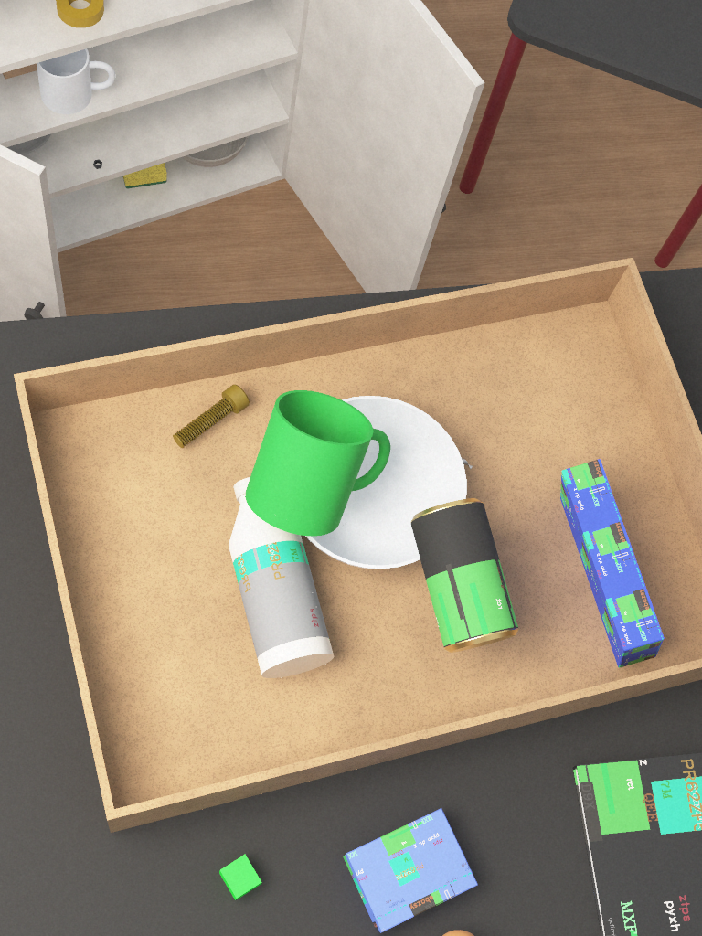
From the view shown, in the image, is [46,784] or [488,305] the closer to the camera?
[46,784]

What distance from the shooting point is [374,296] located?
1404 mm

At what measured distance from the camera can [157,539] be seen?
1.279 metres

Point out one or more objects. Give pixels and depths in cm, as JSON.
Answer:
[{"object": "bolt", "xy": [214, 414], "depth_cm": 131.0}, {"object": "mug", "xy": [311, 467], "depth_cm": 115.8}]

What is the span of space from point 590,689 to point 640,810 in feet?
0.408

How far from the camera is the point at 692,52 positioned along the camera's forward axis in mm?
2154

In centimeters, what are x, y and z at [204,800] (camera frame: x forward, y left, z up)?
(115.3, 12.0, -27.3)

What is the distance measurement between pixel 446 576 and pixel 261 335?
28.7cm

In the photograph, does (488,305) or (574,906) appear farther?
(488,305)

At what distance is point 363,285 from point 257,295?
18.6 cm

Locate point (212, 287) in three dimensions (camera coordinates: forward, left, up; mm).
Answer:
(2422, 239, 311)

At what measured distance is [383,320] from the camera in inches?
52.41

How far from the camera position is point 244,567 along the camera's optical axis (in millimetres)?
1225

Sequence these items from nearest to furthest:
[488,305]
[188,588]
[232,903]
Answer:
1. [232,903]
2. [188,588]
3. [488,305]

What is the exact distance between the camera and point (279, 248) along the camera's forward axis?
2.467 m

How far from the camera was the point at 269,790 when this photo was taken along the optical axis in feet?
3.941

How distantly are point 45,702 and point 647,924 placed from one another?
1.803ft

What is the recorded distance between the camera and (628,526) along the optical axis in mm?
1341
